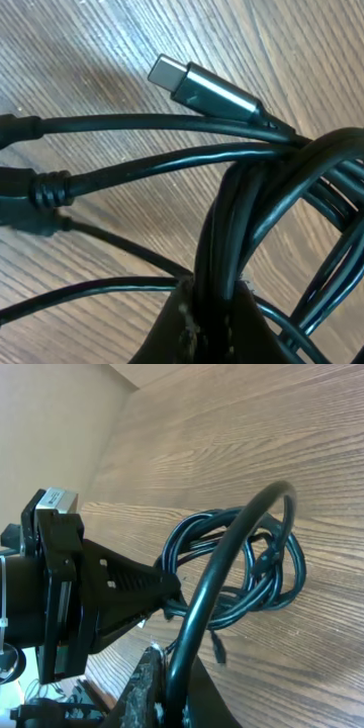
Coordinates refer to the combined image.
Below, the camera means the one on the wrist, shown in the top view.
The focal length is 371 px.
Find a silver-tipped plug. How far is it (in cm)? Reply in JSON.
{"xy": [200, 88], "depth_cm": 9.5}
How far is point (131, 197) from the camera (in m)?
0.260
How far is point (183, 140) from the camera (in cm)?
26.3
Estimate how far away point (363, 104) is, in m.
0.315
